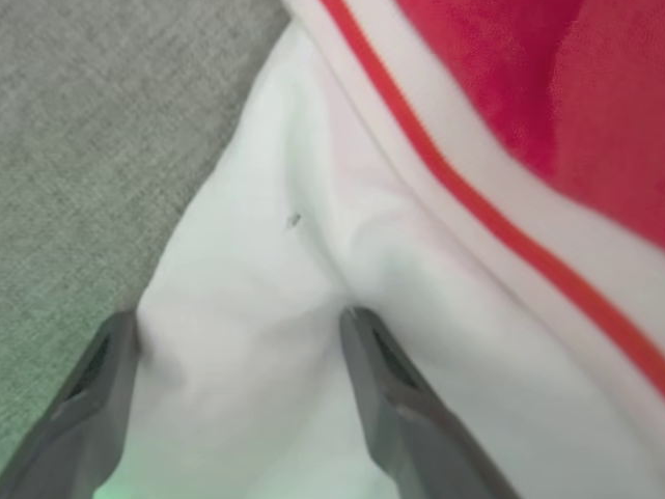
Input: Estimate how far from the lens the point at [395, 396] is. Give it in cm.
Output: 8.2 centimetres
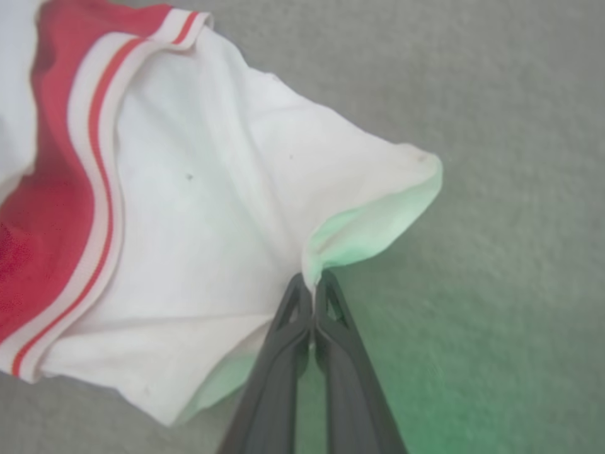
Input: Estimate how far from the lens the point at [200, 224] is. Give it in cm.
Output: 12.6 centimetres
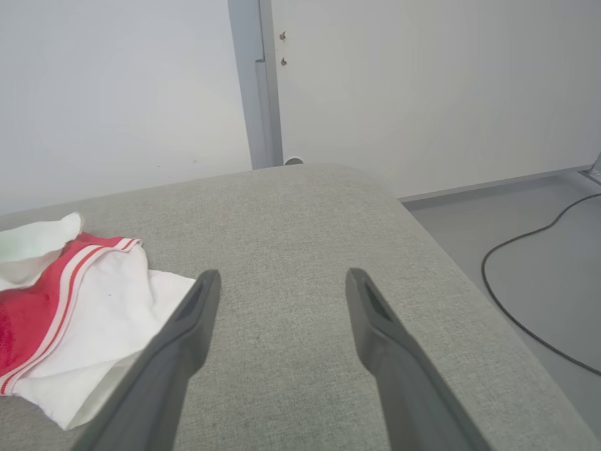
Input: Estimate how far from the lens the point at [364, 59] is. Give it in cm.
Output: 55.1 centimetres
